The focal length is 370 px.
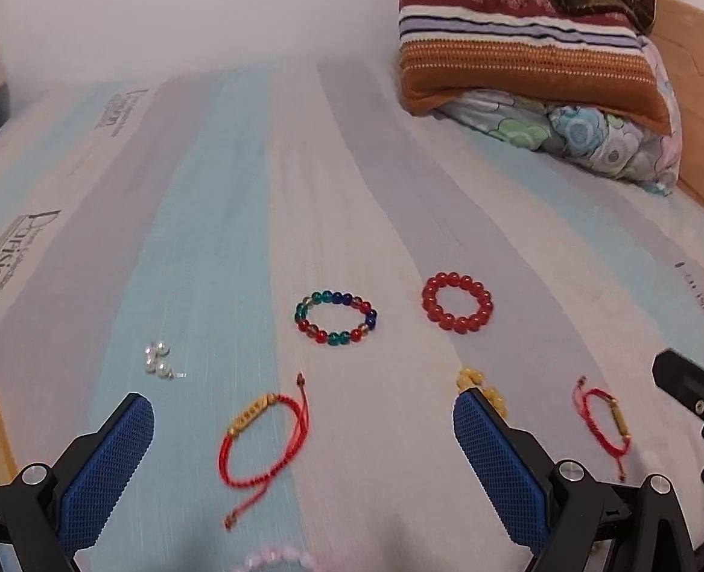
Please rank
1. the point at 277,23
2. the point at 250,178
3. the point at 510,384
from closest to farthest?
the point at 510,384
the point at 250,178
the point at 277,23

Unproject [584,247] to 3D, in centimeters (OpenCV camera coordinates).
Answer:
(33.8, -5.7, 45.7)

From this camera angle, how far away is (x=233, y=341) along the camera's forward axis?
28.8 cm

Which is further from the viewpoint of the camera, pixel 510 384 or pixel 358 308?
pixel 358 308

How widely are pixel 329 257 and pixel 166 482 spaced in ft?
0.86

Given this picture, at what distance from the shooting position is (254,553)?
173 millimetres

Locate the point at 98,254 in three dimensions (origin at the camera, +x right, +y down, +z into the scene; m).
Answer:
(-0.291, -0.039, 0.356)

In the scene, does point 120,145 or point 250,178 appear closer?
point 250,178

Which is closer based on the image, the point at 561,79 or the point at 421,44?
the point at 561,79

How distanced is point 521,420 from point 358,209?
31.4cm

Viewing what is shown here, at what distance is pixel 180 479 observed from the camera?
0.20 m

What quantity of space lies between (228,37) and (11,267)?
0.92m

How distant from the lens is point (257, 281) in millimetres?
346

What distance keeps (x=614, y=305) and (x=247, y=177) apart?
0.53m

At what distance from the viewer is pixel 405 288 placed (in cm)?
35.8

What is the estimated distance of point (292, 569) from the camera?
171mm

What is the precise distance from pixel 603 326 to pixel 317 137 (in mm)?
550

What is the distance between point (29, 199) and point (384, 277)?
0.61 metres

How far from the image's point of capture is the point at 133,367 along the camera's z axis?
25.5 cm

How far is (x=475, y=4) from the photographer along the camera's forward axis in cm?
66.1

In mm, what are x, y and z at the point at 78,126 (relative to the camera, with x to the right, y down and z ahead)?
(-653, -405, 665)

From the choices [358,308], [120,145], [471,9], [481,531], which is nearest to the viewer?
[481,531]

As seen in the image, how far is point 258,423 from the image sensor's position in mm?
238
